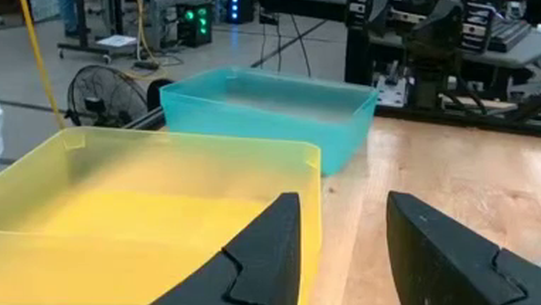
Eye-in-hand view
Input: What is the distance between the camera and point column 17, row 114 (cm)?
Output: 308.9
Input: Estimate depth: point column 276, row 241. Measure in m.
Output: 0.080
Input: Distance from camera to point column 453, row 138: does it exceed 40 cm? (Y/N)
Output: Y
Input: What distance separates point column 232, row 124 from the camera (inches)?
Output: 22.5
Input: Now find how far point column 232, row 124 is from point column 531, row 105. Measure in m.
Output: 0.470
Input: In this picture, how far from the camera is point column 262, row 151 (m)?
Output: 0.470
